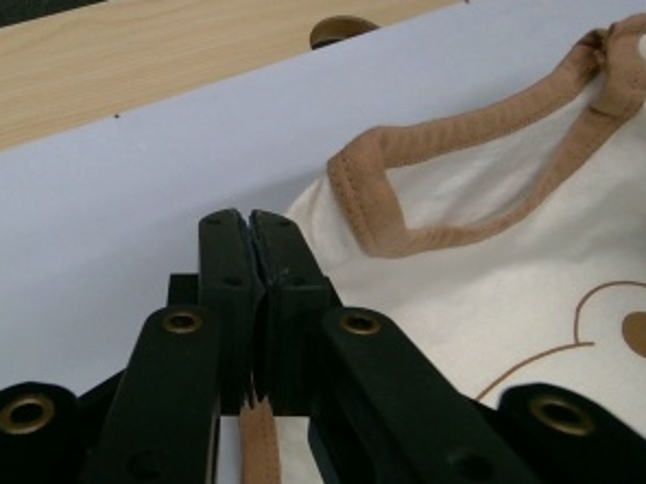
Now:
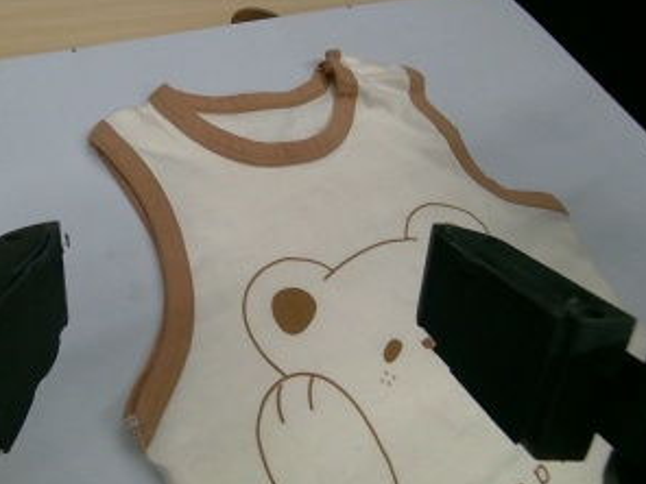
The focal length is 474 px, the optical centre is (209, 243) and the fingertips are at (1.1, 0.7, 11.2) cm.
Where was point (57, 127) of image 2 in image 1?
[103, 223]
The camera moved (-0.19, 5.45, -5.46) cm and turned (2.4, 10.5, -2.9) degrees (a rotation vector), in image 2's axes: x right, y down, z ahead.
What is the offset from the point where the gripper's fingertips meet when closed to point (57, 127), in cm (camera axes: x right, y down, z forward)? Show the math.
Same point in image 1: (103, 223)
Lens distortion: small
With the camera's turn undone = (103, 223) rotated by (-2.4, -10.5, 2.9) degrees = (8, 234)
Disparity in y = 234 - 127 = 107 px
Pixels from centre = 234 - 243 = -9 px
Depth = (focal length * move down - pixels from centre * move ahead) / disparity = (474 * 5.45 - (-9) * (-5.46)) / 107 = (2583.3 - 49.14) / 107 = 2534.16 / 107 = 23.7 cm
Right of the camera = (x - centre x) * depth / focal length = (57 - 209) * 23.7 / 474 = -7.6 cm
Down from the camera = (y - centre y) * depth / focal length = (127 - 243) * 23.7 / 474 = -5.8 cm
Offset = (right, down, depth) - fingertips = (-7.6, -5.8, 23.7) - (1.1, 0.7, 11.2) = (-8.7, -6.5, 12.5) cm
If I closed now, would that point be between the fingertips? no
